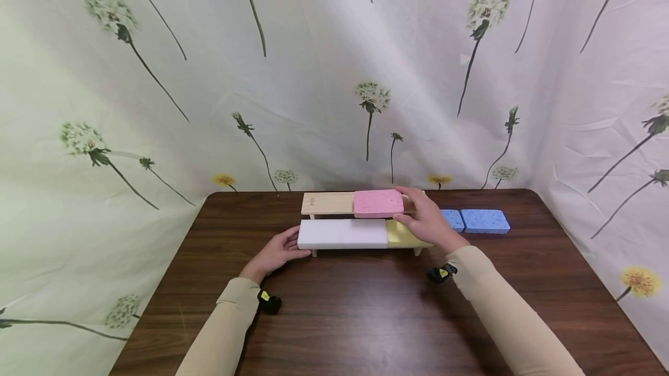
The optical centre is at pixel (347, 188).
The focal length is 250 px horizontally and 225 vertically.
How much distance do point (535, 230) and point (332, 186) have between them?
0.56 meters

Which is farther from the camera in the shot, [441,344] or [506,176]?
[506,176]

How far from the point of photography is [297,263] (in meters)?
0.60

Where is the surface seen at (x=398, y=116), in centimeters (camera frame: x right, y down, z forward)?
(10.3, -16.1, 50.7)

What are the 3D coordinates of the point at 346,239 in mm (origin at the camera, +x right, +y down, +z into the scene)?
(-2, 131, 572)

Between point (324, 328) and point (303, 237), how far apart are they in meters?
0.20

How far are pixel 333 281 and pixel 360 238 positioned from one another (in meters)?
0.13

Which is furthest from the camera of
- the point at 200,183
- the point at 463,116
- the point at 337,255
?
the point at 200,183

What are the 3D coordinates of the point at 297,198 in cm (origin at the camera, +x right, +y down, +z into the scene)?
(-15.0, 3.6, 75.2)

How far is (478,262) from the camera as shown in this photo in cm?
42.2

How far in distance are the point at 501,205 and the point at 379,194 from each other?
0.40 metres

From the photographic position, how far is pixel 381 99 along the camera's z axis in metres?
0.47

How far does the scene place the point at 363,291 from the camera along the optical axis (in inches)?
21.80

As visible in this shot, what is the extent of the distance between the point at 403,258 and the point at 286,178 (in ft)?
1.30

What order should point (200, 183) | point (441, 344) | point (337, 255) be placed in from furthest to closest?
point (200, 183), point (337, 255), point (441, 344)

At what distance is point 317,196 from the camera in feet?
1.97

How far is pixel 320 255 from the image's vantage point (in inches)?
24.08

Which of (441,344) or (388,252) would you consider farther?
(388,252)

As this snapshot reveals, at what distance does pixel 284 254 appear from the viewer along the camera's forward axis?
558 mm

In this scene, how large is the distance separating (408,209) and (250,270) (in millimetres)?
364

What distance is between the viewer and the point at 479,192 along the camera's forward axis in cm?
75.7

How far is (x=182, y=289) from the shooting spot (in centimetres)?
57.2

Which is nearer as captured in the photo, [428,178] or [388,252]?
[388,252]
